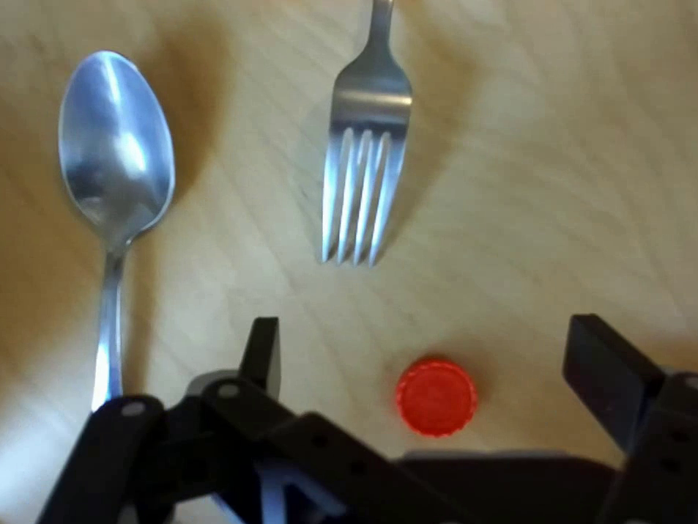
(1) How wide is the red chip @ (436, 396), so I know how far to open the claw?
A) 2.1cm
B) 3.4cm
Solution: B
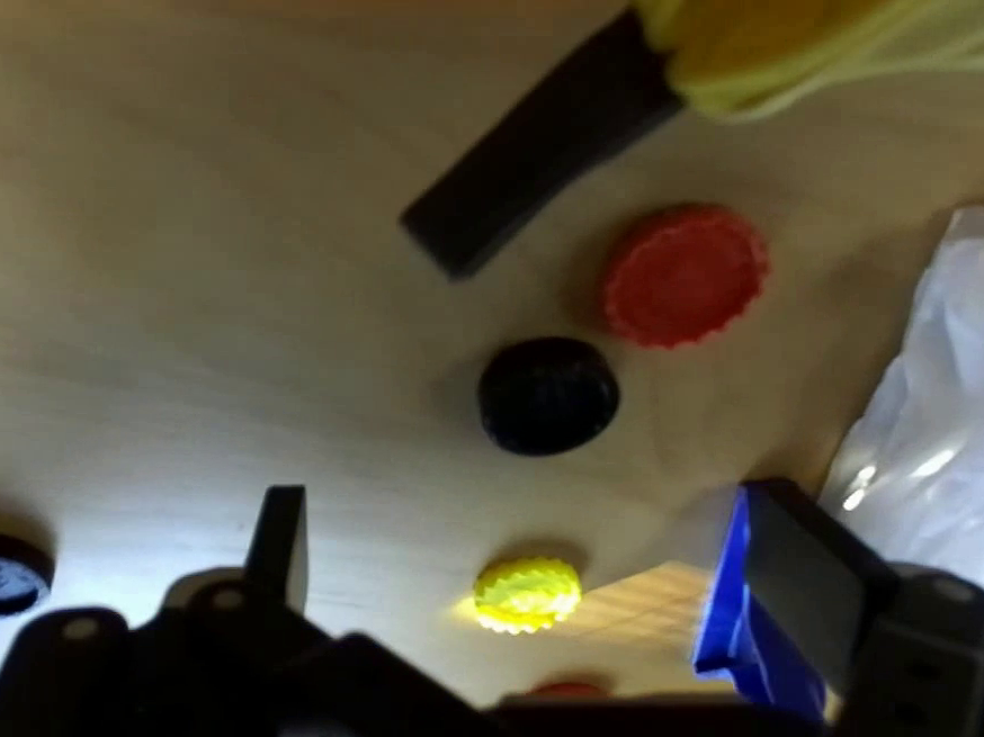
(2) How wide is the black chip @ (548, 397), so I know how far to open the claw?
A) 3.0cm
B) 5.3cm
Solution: A
